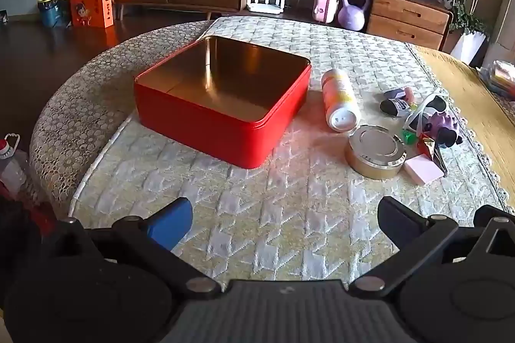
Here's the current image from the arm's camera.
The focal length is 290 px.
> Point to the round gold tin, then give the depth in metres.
(376, 152), 0.33 metres
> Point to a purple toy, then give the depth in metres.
(445, 127), 0.36 metres
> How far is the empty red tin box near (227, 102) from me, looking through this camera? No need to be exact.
Approx. 0.41 metres.
